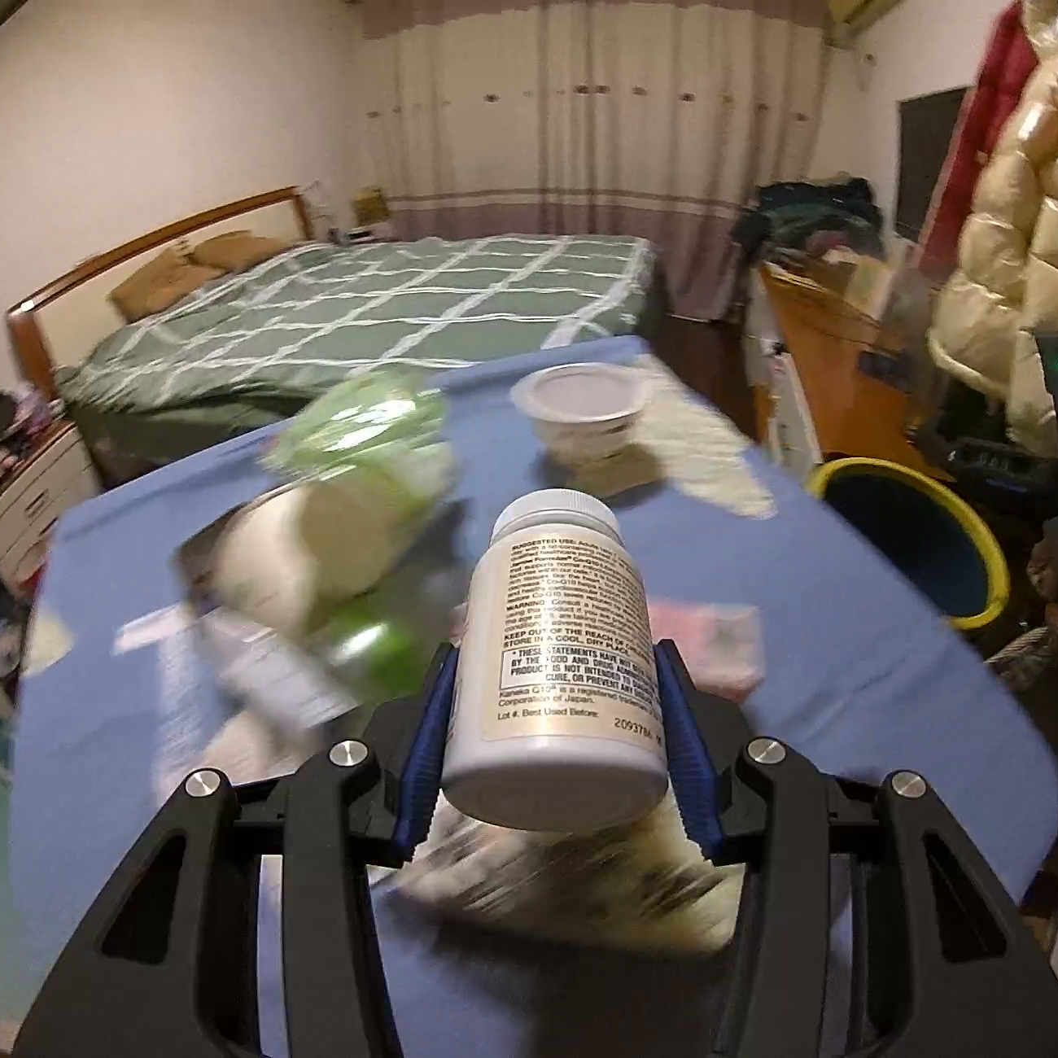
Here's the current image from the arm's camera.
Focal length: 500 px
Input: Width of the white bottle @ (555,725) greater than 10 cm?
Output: No.
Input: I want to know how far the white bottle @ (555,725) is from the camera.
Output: About 8.1 cm.
